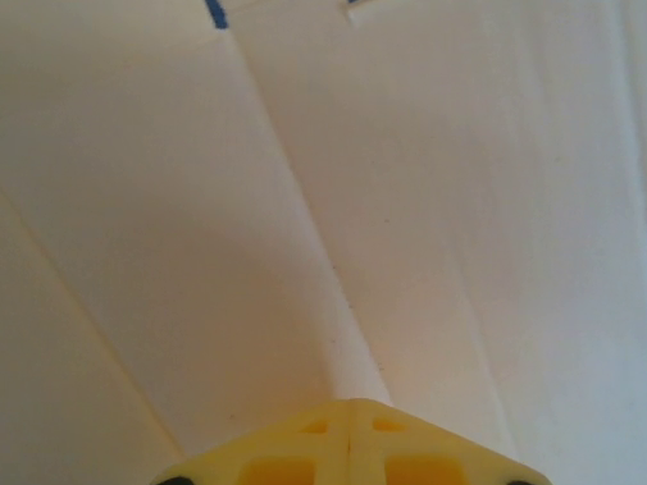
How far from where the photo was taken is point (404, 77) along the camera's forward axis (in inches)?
3.79

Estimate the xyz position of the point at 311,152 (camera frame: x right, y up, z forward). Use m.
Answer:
(-0.002, 0.018, 0.100)

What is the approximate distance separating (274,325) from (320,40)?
58mm

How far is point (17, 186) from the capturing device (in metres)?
0.091

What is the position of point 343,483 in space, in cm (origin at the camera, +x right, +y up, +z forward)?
(0.3, -3.0, 6.3)

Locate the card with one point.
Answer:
(515, 187)

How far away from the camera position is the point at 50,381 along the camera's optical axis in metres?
0.095

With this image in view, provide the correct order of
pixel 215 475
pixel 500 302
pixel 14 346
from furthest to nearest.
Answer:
pixel 500 302
pixel 14 346
pixel 215 475

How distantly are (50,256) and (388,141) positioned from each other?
68 mm

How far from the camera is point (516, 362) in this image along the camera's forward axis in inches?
4.60

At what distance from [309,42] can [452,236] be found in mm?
49

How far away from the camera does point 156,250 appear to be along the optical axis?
10.0cm

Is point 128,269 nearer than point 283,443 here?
No

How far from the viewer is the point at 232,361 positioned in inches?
4.21

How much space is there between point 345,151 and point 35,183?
0.057 metres

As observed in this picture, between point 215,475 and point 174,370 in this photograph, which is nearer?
point 215,475

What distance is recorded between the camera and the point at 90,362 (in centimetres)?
9.9

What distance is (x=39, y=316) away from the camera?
9.5 cm
